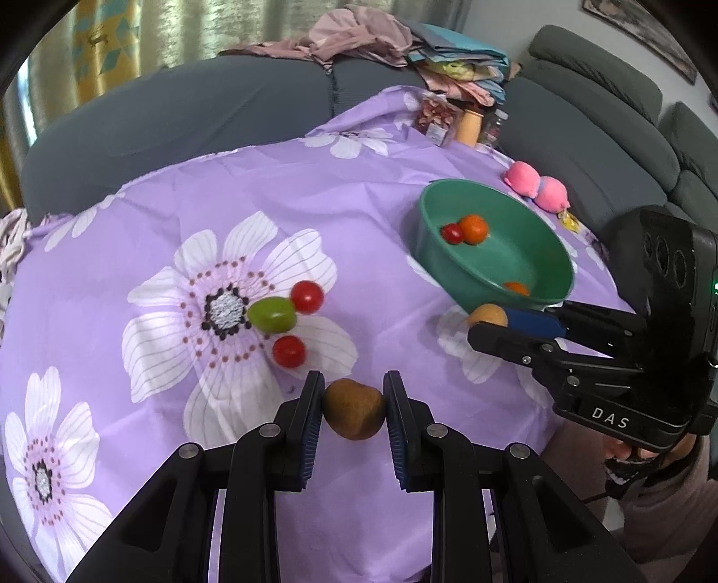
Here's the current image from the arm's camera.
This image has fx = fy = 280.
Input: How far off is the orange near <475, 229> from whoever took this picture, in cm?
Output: 34.0 centimetres
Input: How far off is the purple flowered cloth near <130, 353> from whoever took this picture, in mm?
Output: 178 millimetres
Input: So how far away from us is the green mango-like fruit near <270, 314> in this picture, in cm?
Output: 22.9 centimetres
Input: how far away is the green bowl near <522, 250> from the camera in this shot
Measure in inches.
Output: 13.5 inches
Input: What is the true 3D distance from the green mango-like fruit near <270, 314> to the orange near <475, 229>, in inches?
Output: 11.1 inches
